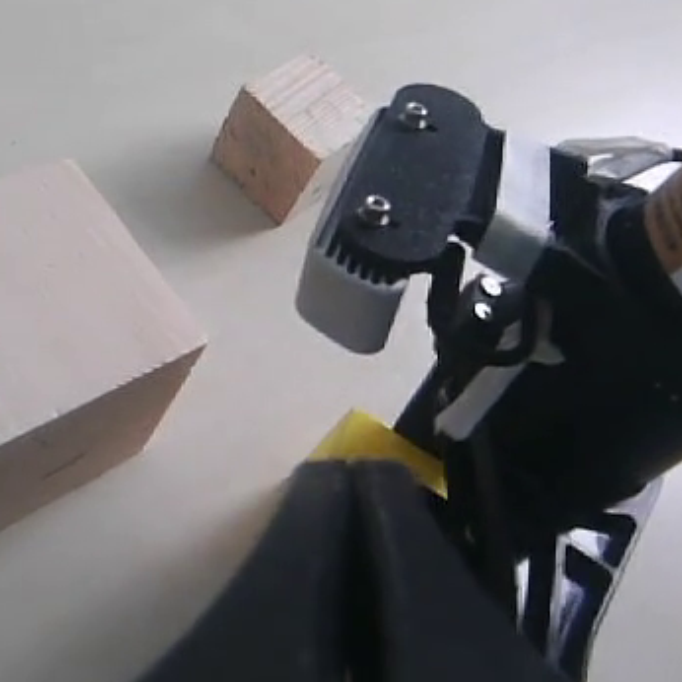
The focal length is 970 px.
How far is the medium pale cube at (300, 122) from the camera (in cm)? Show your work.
Real size: about 6.8 cm
Edge pixels: (238, 184), (342, 81)
Apparent size = sqrt((342 - 238)^2 + (184 - 81)^2) = 146 px
Distance from the camera = focal length * real size / apparent size = 970 * 6.8 / 146 = 45.2 cm
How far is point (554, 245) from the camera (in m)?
0.232
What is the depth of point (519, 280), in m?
0.238
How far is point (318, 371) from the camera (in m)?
0.412
